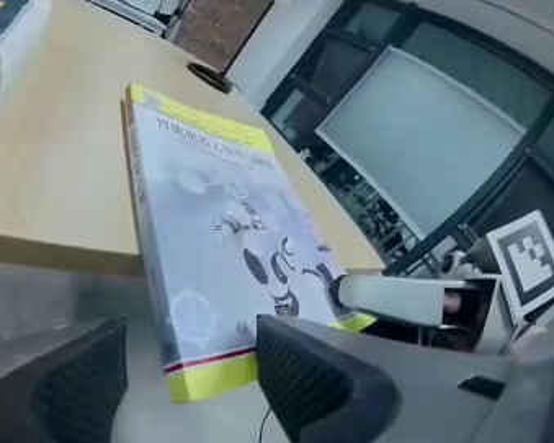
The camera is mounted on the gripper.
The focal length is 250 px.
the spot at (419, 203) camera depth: 2.07m
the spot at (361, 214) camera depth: 2.46m
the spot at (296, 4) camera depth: 2.72m
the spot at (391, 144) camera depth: 2.26m
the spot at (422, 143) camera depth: 2.10m
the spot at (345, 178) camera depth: 2.58m
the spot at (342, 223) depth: 0.47m
